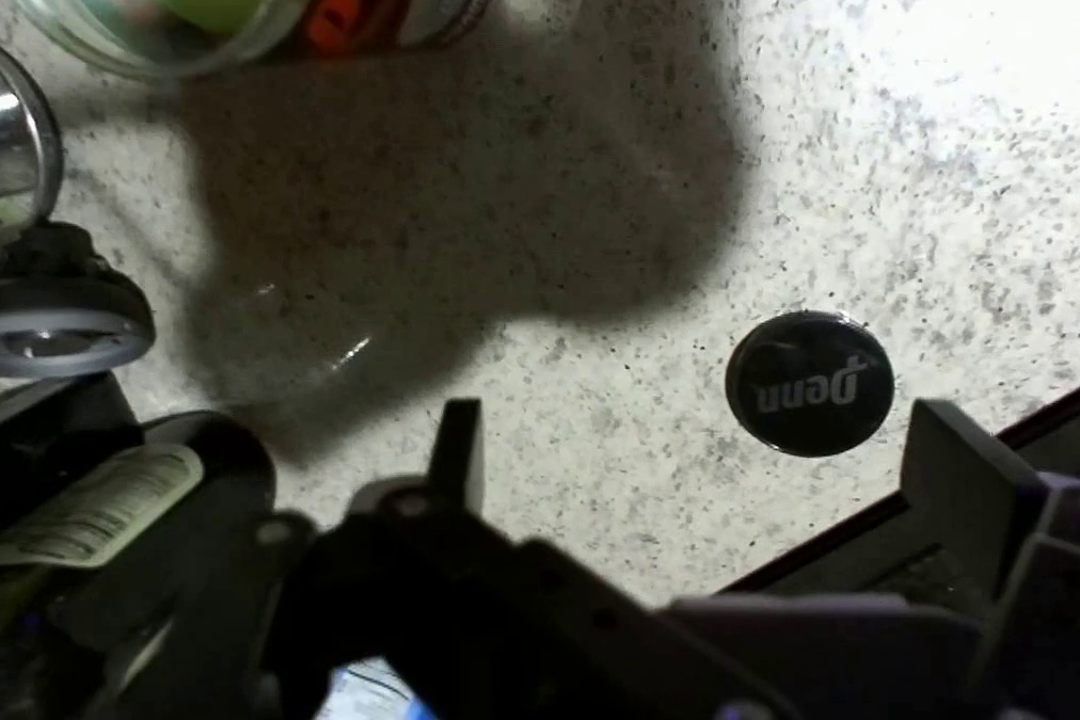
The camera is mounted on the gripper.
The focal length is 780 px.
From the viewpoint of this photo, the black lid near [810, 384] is 38.6 cm away.
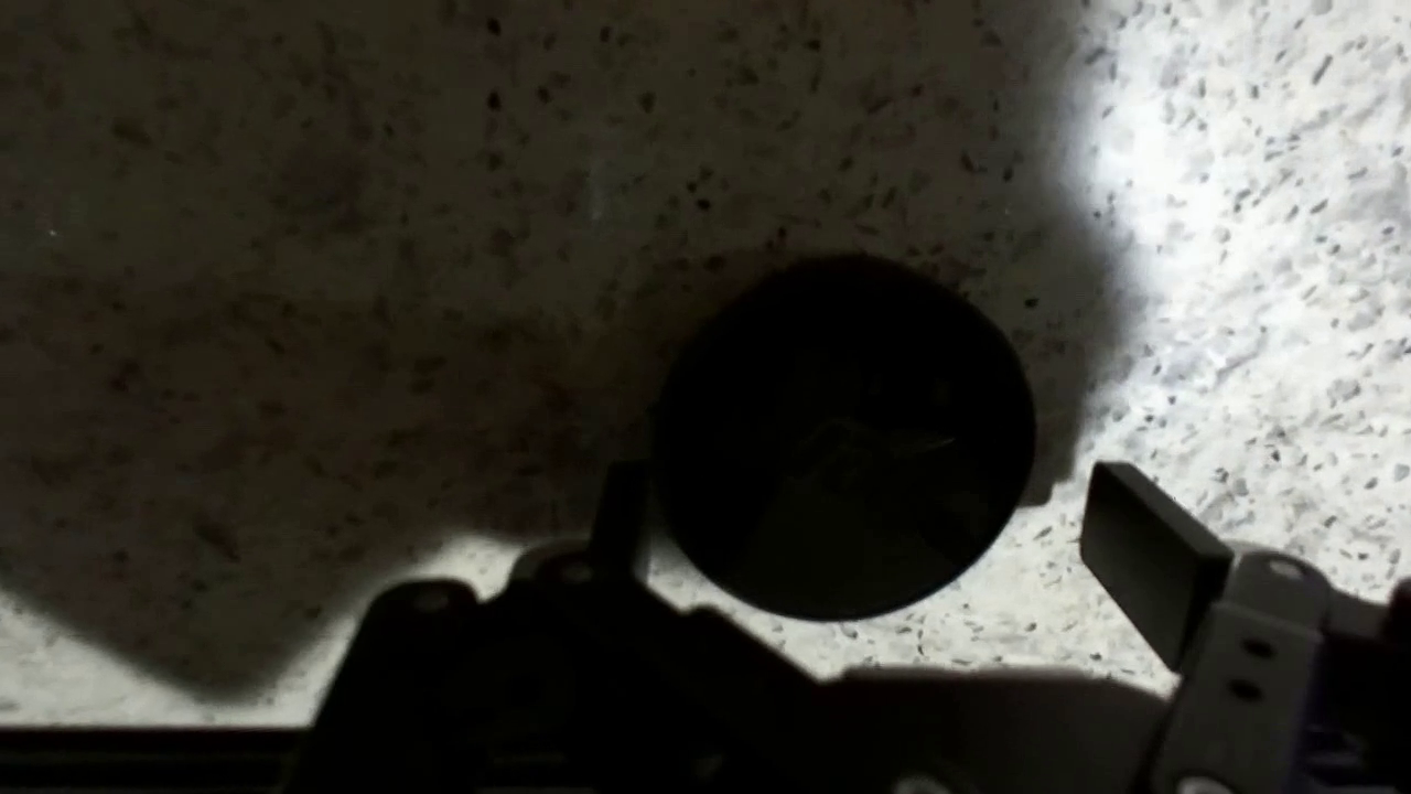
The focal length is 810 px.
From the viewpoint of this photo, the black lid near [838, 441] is 15.7 cm away.
